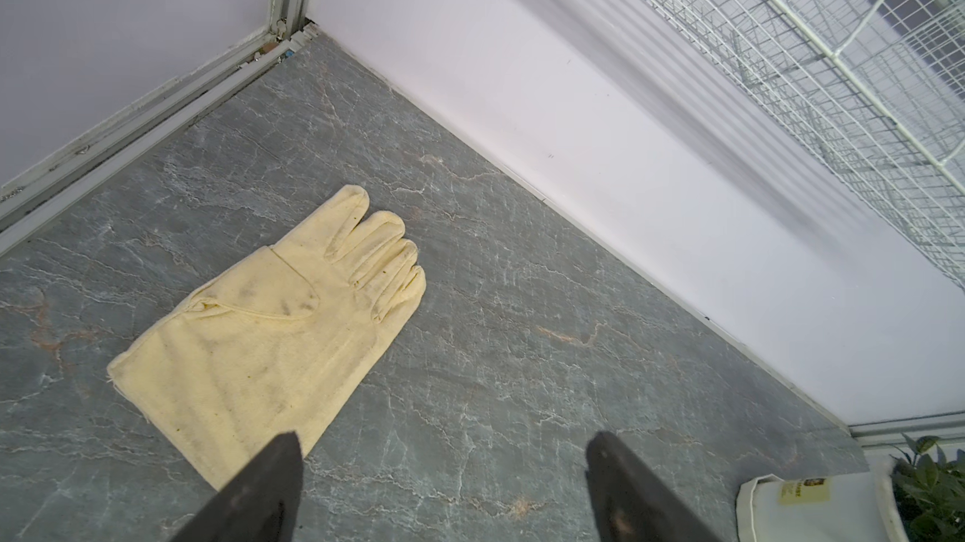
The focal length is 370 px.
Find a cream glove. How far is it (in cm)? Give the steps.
Position in the image: (268, 342)
Edges: (228, 268), (343, 404)
Apparent size = sqrt((343 - 228)^2 + (404 - 268)^2) = 178 px
True size: about 13.5 cm
Distance from the camera = focal length * true size / apparent size = 370 * 13.5 / 178 = 28.1 cm
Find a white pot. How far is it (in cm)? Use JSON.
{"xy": [823, 526], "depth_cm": 37.5}
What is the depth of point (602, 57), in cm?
44.6
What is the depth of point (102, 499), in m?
0.215
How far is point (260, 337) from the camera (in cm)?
28.7
